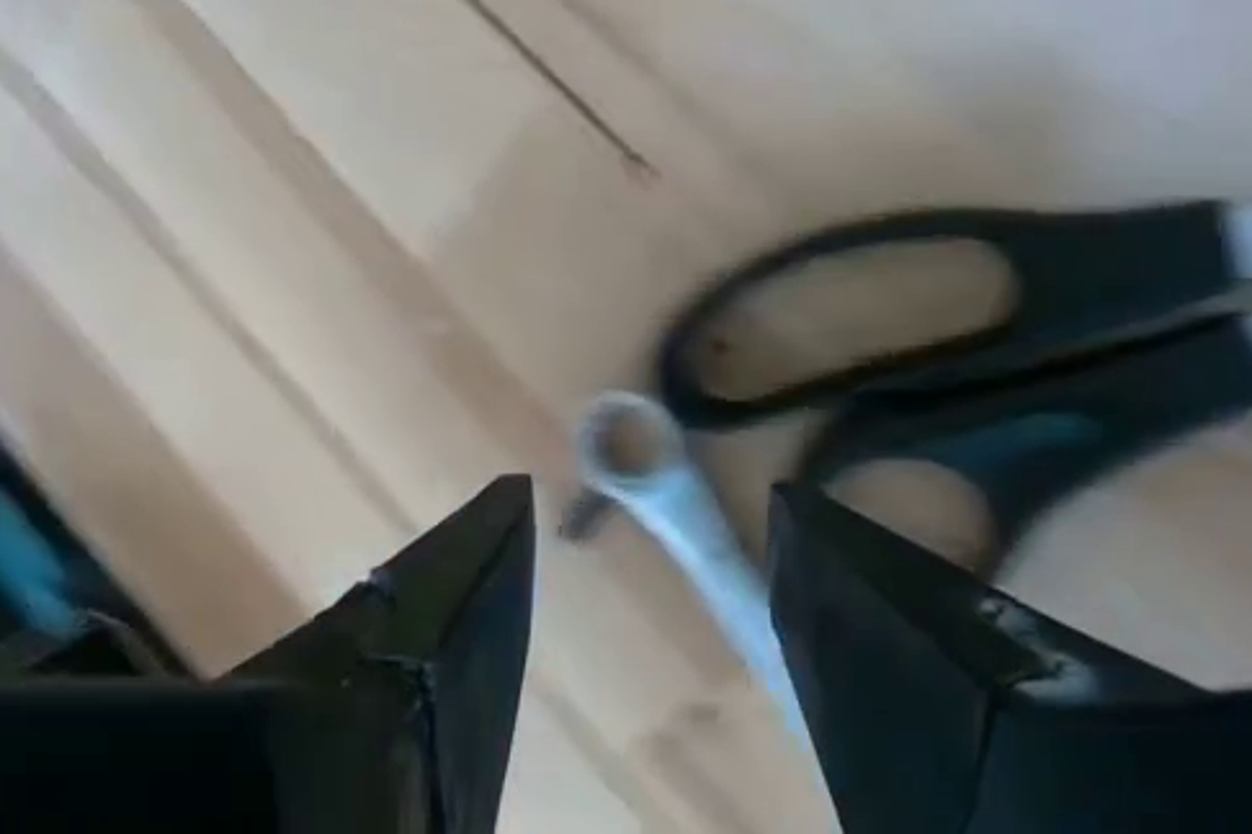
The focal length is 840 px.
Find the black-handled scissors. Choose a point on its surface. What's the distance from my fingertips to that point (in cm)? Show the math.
Where the fingertips would meet: pixel (653, 516), depth: about 10.9 cm
Black-handled scissors: pixel (1137, 348), depth: about 12.0 cm
Ahead = object depth - fingertip depth = 12.0 - 10.9 = 1.1 cm
Right of the fingertips: about 7.1 cm
Down from the fingertips: about -2.2 cm
Straight-line distance = sqrt(ahead^2 + right^2 + down^2) = sqrt(1.1^2 + 7.1^2 + (-2.2)^2) = 7.5 cm
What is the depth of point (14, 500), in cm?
24.0
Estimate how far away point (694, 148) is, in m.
0.138
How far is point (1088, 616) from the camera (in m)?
0.133
